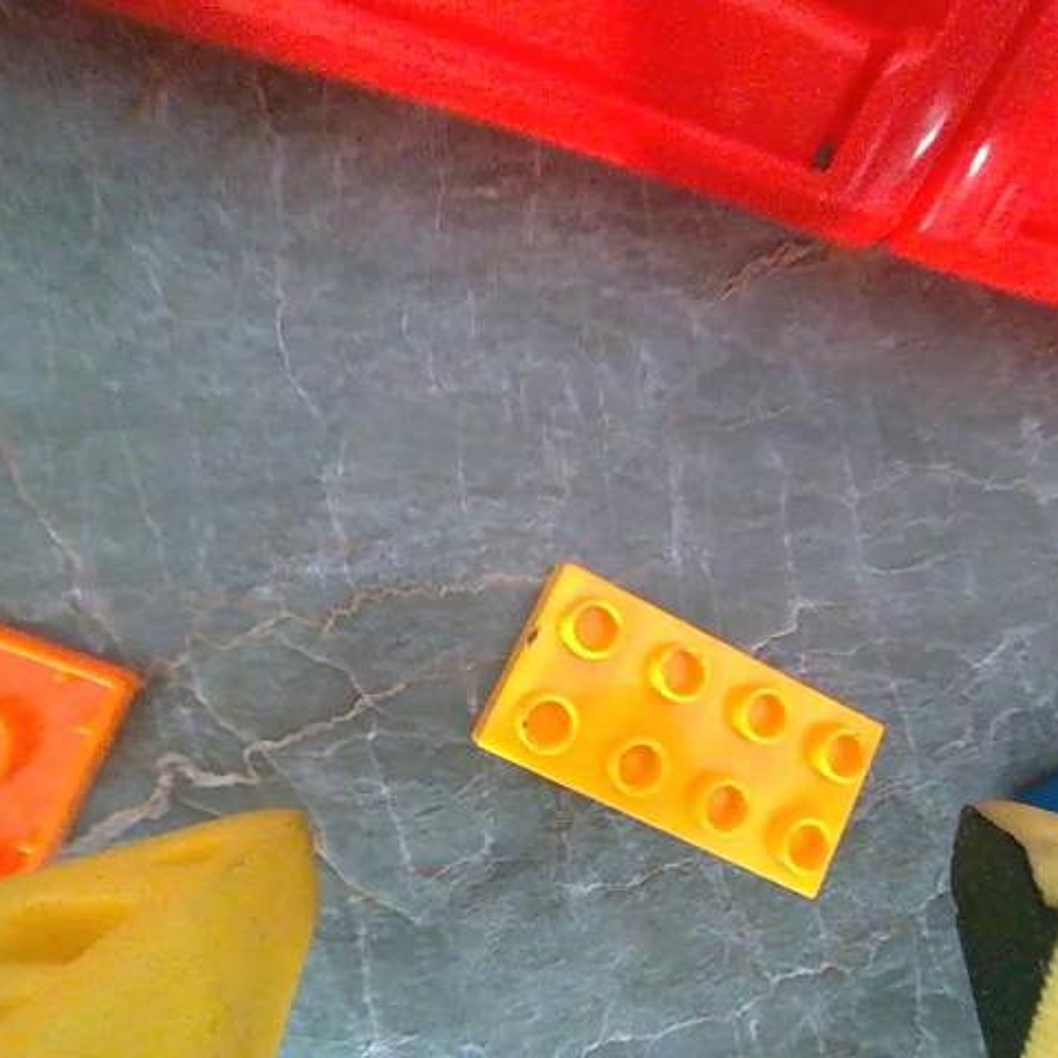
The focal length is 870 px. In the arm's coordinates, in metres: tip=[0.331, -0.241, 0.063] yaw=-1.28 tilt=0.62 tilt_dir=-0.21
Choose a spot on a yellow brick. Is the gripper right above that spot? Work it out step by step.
Yellow brick: pixel (675, 728)
Where the gripper would land: (542, 780)
Error right in the picture ≈ 0.022 m
Error up in the picture ≈ 0.006 m
Picture right, in the arm's axes = (cos(yaw), sin(yaw)) = (cos(-1.28), sin(-1.28)) = (0.287, -0.958)
Picture up, in the arm's axes = (-sin(yaw), cos(yaw)) = (0.958, 0.287)
Move = error right · picture right + error up · picture up = 0.022 · (0.287, -0.958) + 0.006 · (0.958, 0.287) = (0.012, -0.019) m
Target = tip + move = (0.331, -0.241) + (0.012, -0.019) = (0.343, -0.260) m
Length of the move = √(0.012² + (-0.019)²) = 0.022 m
Lined up (within 0.02 m)? 0.022 ≥ 0.02, so no
